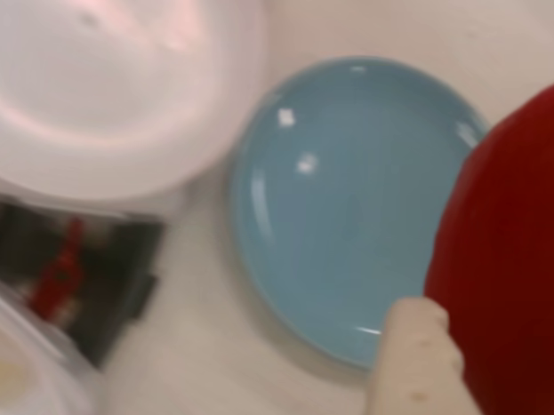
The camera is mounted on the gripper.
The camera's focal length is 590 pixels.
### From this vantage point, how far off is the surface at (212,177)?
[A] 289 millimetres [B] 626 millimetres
[A]

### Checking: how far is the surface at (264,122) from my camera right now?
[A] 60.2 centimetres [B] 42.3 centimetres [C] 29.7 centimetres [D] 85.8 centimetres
[C]

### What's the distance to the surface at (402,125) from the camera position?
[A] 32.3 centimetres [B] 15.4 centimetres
[A]

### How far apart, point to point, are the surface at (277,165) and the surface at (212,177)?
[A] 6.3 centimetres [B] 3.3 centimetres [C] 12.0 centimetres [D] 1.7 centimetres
[B]

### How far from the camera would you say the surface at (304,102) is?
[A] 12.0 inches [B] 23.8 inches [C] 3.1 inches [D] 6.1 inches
[A]

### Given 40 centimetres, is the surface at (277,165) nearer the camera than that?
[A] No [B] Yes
[B]

